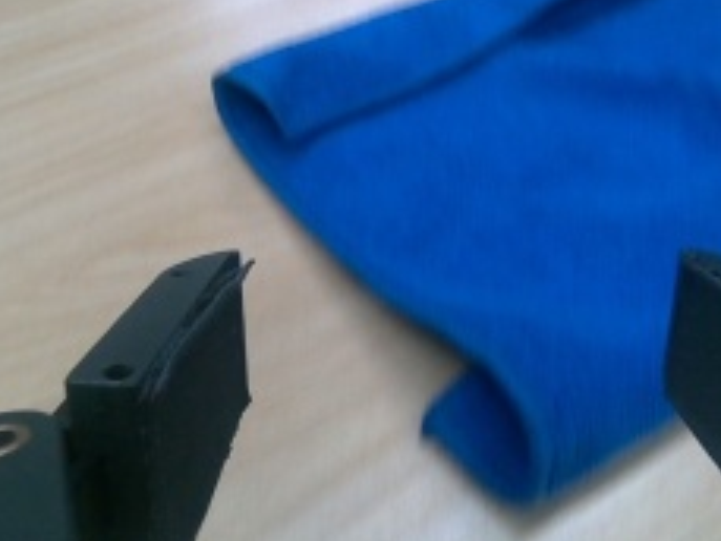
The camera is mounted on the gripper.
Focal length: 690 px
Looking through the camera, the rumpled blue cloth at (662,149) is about 9.3in away.
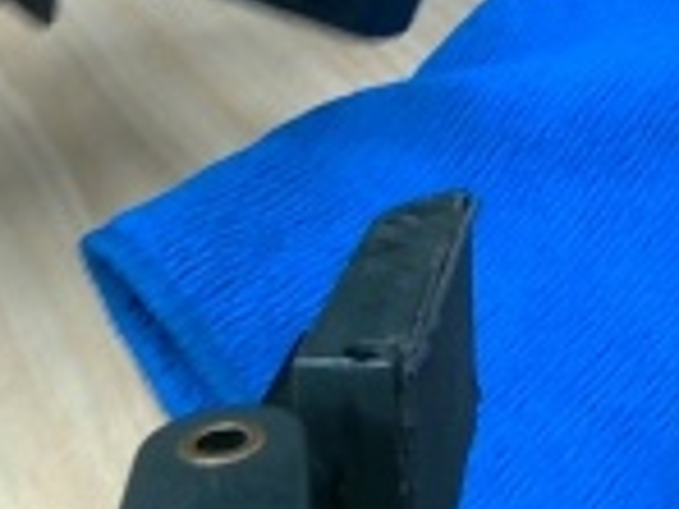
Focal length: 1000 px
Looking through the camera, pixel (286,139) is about 7.8in away.
